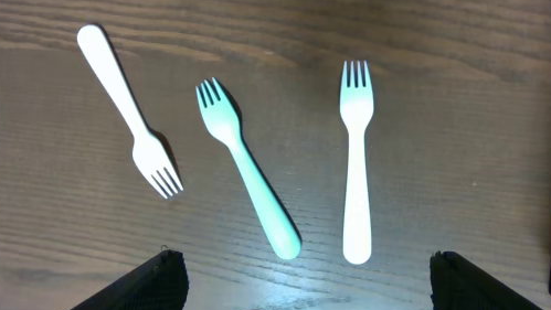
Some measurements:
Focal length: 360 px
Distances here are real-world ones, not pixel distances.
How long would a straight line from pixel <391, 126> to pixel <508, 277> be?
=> 150 mm
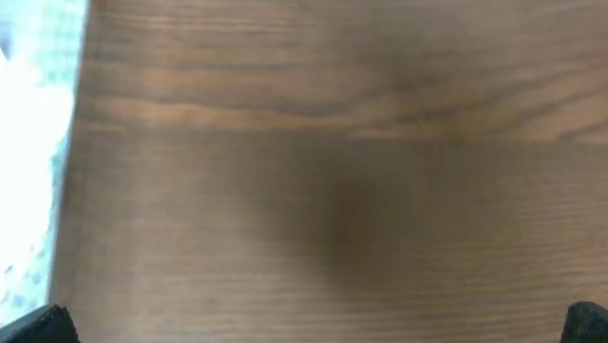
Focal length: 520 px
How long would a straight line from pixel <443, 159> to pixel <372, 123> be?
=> 52 mm
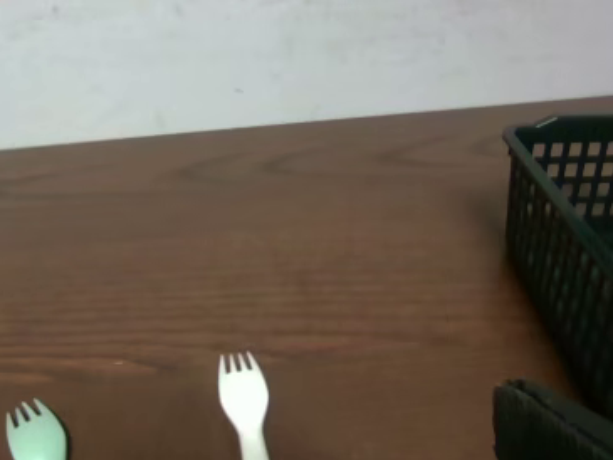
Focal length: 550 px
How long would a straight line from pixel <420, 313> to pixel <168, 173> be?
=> 282 mm
